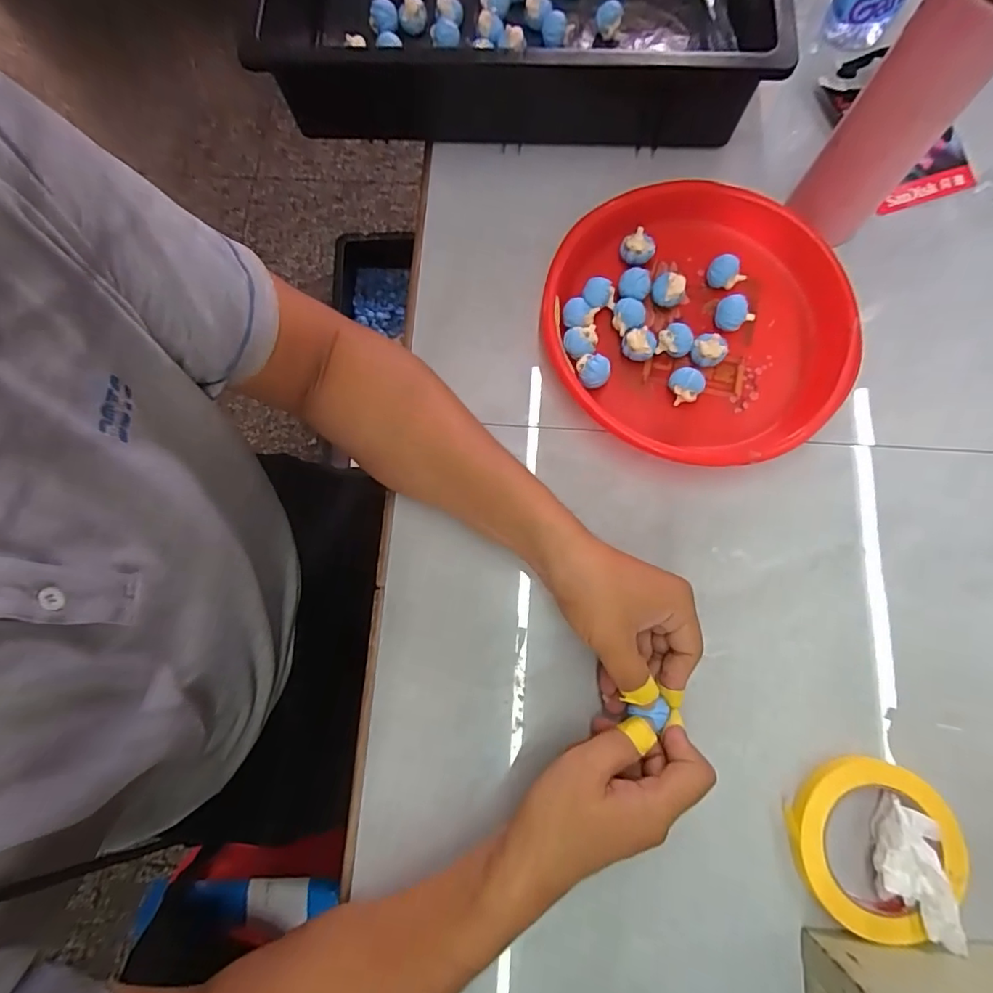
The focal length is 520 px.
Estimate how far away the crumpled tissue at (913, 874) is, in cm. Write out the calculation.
Endpoints: (890, 792), (929, 941)
Actual size ≈ 10.4 cm
Apparent size = √((929 − 890)² + (941 − 792)²) = 154 px
Distance = focal length × actual size / apparent size = 520 × 10.4 / 154 = 35.1 cm
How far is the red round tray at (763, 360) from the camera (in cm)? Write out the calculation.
Endpoints: (540, 323), (860, 323)
Actual size ≈ 27.5 cm
Apparent size = 860 − 540 = 320 px
Distance = focal length × actual size / apparent size = 520 × 27.5 / 320 = 44.7 cm
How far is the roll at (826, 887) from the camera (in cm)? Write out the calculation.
Endpoints: (876, 758), (876, 943)
Actual size ≈ 12.8 cm
Apparent size = 943 − 758 = 185 px
Distance = focal length × actual size / apparent size = 520 × 12.8 / 185 = 36.0 cm
